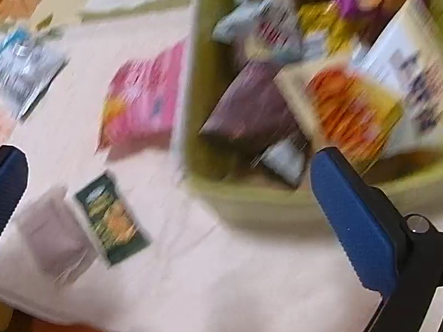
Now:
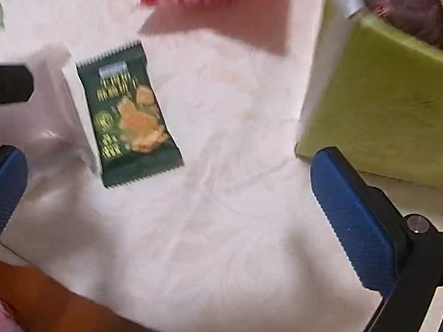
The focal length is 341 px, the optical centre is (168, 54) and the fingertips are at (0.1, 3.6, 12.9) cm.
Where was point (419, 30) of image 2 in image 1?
[275, 130]
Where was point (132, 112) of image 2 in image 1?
[114, 218]
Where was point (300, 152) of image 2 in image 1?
[224, 218]
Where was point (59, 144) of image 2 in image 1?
[76, 250]
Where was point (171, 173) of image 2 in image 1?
[145, 250]
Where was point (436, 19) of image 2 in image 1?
[288, 116]
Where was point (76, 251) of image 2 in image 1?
[101, 308]
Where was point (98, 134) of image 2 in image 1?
[97, 236]
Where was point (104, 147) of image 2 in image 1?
[102, 244]
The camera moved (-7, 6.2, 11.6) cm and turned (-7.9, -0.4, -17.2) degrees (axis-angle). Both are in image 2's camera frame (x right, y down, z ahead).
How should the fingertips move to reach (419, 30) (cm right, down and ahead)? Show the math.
In image 1: (275, 130)
Lens distortion: too large to triangulate
Depth by eye ≈ 15.4 cm
Right of the camera ≈ 14.2 cm
Down from the camera ≈ -1.4 cm
Offset = (right, down, depth) − fingertips = (14.2, -1.4, 15.4) − (0.1, 3.6, 12.9) = (14.1, -5.0, 2.5) cm
Between the fingers? no
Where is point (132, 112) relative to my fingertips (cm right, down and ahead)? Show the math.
In image 1: (114, 218)
Lens distortion: too large to triangulate
Depth by eye ≈ 21.3 cm
Right of the camera = (x − centre x) × depth ÷ focal length = (132 − 168) × 21.3 ÷ 341 = -2.2 cm
Down from the camera = (y − centre y) × depth ÷ focal length = (112 − 54) × 21.3 ÷ 341 = 3.6 cm
Offset = (right, down, depth) − fingertips = (-2.2, 3.6, 21.3) − (0.1, 3.6, 12.9) = (-2.3, 0.0, 8.4) cm
Between the fingers? no
